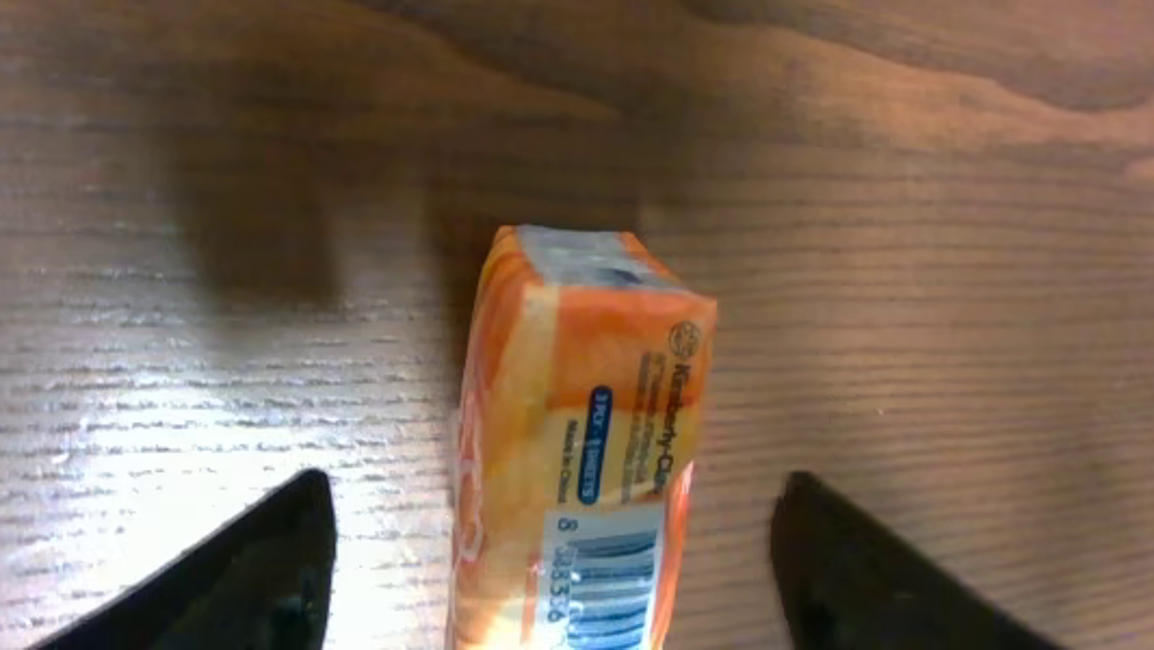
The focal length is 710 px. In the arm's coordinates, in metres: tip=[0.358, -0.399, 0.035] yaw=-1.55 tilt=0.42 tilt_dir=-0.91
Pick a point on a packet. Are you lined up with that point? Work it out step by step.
Packet: at (589, 349)
Where the gripper would land: (541, 509)
Gap right in the image ≈ 0.002 m
Gap up in the image ≈ 0.026 m
Image right, in the arm's axes = (cos(yaw), sin(yaw)) = (cos(-1.55), sin(-1.55)) = (0.021, -1.000)
Image up, in the arm's axes = (-sin(yaw), cos(yaw)) = (1.000, 0.021)
Move = gap right × image right + gap up × image up = 0.002 × (0.021, -1.000) + 0.026 × (1.000, 0.021) = (0.026, -0.001) m
Target = tip + move = (0.358, -0.399) + (0.026, -0.001) = (0.384, -0.400) m
Length of the move = √(0.026² + (-0.001)²) = 0.026 m
Lined up (within 0.02 m)? 0.026 ≥ 0.02, so no
